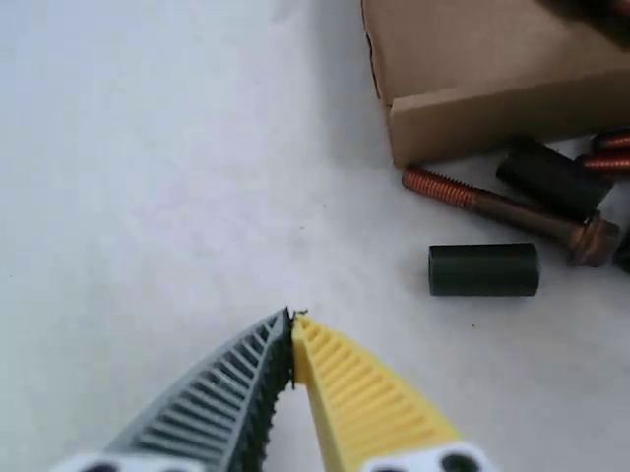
depth at pixel x=217, y=44: 239 mm
more distant of the black sleeve near x=482, y=270 / pixel x=53, y=230: pixel x=53, y=230
camera-to-copper bolt near x=502, y=206 distance: 162 mm
est. distance the copper bolt near x=502, y=206 to pixel x=53, y=230: 209 mm
the black sleeve near x=482, y=270 distance from pixel x=545, y=39: 106 mm
